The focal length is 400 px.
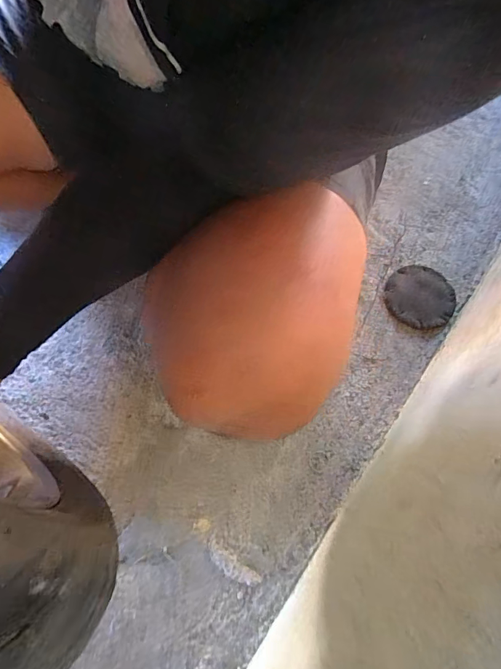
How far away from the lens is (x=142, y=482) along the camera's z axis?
0.576 meters

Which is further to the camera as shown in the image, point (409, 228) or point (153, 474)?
point (409, 228)

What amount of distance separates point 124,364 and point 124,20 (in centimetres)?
49.3

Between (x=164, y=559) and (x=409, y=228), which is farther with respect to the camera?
(x=409, y=228)

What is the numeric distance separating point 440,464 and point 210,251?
269 millimetres

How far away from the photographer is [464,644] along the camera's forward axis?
193 millimetres

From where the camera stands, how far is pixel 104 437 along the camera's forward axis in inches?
23.54

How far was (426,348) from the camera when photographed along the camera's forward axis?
0.668 metres

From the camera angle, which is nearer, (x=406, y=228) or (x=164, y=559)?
(x=164, y=559)

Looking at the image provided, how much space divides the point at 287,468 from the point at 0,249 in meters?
0.602

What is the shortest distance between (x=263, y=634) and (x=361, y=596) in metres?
0.273

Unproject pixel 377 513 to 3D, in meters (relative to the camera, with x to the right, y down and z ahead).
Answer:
(0.128, 0.180, 0.406)

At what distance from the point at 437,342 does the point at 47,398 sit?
0.626 m

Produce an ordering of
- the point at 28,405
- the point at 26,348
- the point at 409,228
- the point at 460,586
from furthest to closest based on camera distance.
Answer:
the point at 409,228, the point at 28,405, the point at 26,348, the point at 460,586

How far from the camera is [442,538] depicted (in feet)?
0.888

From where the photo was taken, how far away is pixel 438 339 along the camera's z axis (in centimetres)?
67.3

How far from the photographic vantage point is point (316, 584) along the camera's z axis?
1.490 ft

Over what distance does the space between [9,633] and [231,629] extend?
416mm

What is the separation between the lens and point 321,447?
1.983 feet

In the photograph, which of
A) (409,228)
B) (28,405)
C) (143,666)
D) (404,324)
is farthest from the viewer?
(409,228)

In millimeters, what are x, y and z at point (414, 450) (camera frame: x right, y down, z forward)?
(174, 122, 428)

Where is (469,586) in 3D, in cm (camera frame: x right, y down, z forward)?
(11.7, 13.5, 21.6)

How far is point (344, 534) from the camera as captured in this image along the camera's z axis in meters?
0.455
